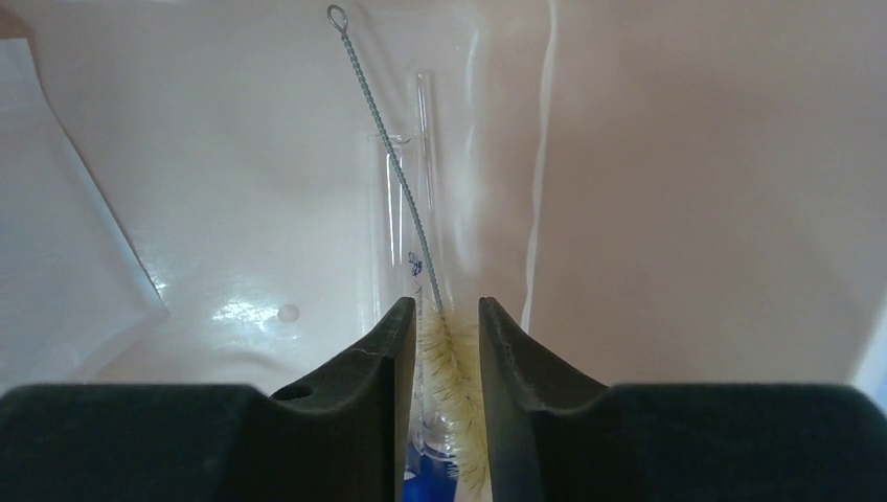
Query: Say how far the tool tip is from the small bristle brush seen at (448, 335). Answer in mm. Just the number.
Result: 52
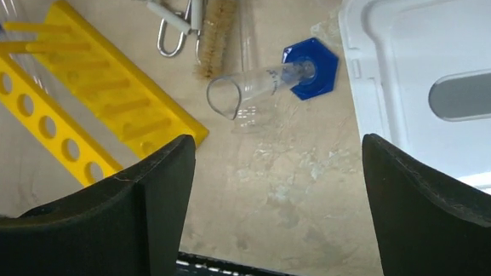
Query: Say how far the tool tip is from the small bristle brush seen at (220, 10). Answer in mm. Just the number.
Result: 229
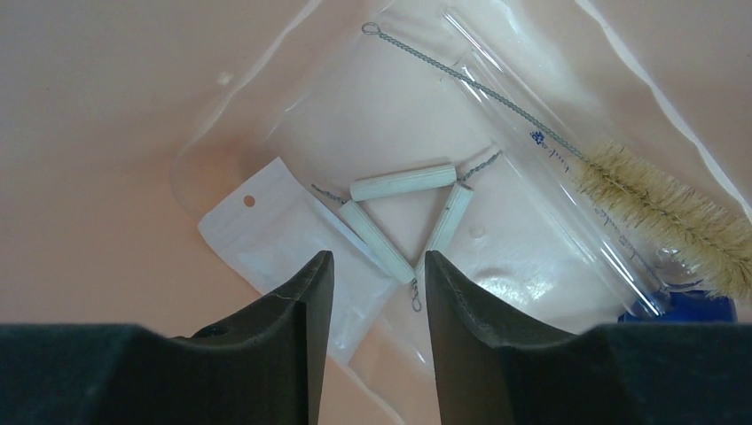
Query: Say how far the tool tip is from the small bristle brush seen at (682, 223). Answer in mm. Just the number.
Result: 134
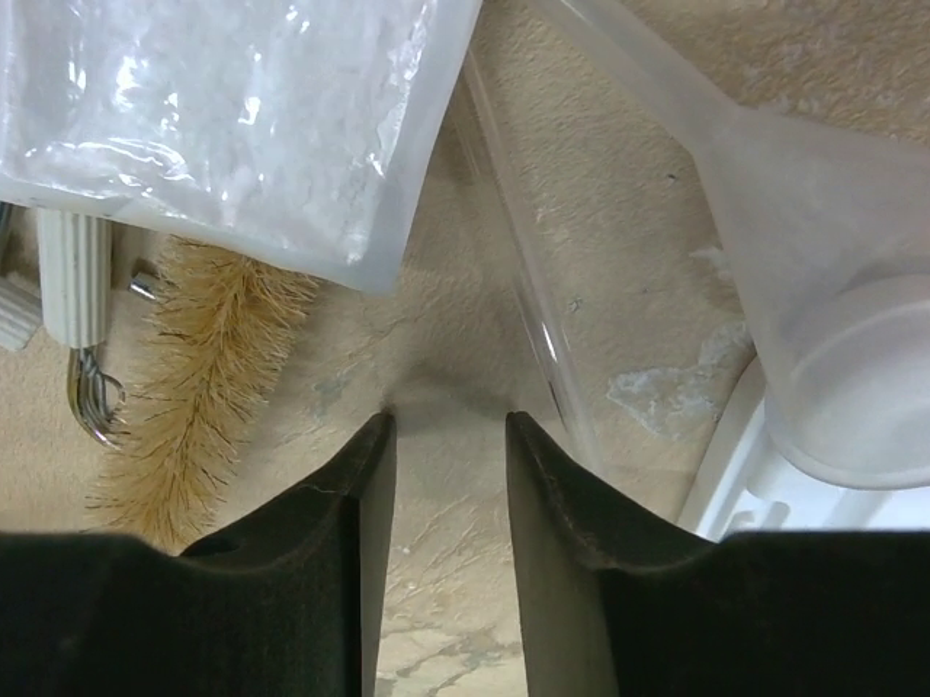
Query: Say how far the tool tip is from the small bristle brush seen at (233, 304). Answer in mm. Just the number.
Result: 59
